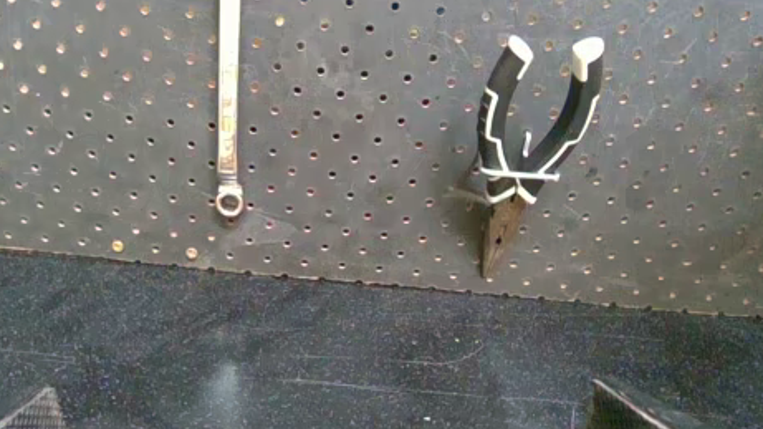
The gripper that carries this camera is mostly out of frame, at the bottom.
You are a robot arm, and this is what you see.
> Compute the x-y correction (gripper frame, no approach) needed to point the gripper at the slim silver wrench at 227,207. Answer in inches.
Shift 2.8 inches left and 3.1 inches down.
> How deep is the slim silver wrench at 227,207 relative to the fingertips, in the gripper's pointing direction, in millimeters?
246 millimeters or so.
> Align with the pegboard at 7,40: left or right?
Left for the pegboard at 7,40.
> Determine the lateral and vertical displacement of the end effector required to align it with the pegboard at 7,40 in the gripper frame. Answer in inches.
It's 7.7 inches left and 1.1 inches up.
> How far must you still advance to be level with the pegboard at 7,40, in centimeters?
That'd be 24.7 centimeters.
